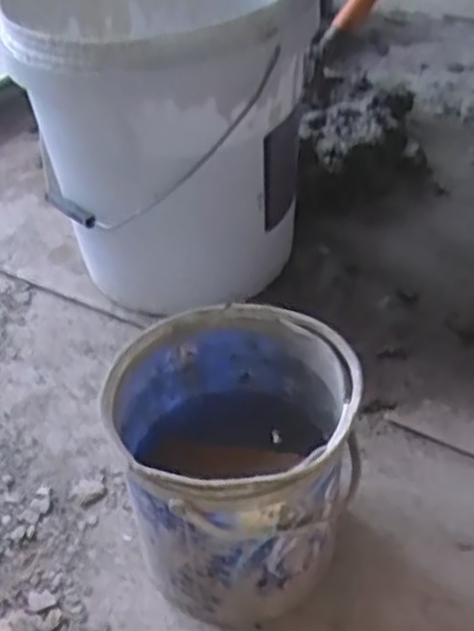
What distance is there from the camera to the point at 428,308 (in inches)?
33.67

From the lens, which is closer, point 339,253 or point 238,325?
point 238,325

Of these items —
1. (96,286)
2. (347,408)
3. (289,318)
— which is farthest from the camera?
(96,286)

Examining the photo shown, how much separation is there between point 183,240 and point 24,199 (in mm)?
339

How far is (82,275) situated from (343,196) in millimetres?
320

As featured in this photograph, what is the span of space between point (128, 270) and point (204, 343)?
9.19 inches

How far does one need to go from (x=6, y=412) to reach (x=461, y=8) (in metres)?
0.986

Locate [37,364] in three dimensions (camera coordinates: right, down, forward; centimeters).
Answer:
(-21.3, 5.3, 83.1)

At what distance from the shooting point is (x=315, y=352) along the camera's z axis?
0.589 meters

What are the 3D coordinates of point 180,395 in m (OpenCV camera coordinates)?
(-0.046, 0.066, 0.639)

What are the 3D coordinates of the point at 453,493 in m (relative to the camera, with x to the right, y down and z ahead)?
(0.190, 0.157, 0.696)

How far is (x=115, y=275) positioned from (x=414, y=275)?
12.90 inches

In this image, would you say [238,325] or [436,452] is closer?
[238,325]

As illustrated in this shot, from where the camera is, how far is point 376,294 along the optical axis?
873 mm

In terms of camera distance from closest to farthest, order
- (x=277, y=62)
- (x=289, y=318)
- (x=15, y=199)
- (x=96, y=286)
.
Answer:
(x=289, y=318) → (x=277, y=62) → (x=96, y=286) → (x=15, y=199)

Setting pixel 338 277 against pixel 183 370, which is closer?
pixel 183 370

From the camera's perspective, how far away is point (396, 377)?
0.779m

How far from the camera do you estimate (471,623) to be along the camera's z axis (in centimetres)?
60.4

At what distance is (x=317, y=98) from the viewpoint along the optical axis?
1070mm

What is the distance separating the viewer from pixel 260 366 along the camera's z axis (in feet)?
2.123

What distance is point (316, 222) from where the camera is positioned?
931 millimetres

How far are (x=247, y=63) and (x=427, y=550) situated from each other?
1.410 feet

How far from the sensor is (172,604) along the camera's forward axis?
625 millimetres
